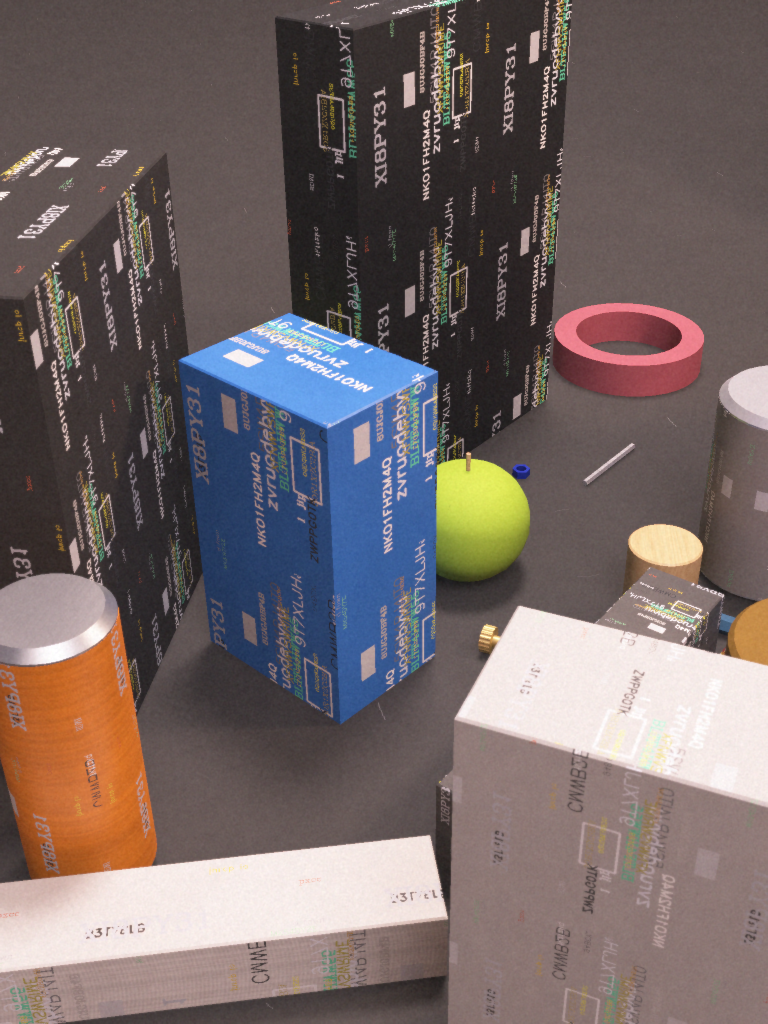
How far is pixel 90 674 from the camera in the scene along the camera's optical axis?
1.461 ft

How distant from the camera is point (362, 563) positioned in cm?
55.8

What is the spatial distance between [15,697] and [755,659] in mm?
265

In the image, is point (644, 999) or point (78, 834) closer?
point (644, 999)

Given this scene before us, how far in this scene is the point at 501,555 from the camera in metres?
0.66

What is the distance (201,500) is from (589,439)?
32.0 cm

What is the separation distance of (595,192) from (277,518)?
793mm

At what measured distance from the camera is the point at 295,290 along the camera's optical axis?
69.2cm

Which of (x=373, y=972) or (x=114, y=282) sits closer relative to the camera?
(x=373, y=972)

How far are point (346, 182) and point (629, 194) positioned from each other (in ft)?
2.19

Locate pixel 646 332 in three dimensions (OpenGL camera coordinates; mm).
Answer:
(198, 135, -937)

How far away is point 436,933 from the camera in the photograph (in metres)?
0.46

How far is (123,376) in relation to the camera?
0.55m

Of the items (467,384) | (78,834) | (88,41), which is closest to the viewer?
(78,834)

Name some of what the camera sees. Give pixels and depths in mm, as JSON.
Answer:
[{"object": "box", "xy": [315, 508], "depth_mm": 534}]

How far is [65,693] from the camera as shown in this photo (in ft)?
1.45

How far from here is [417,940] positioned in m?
0.46

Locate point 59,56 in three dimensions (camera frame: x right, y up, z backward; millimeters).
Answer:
(-460, 645, -1760)
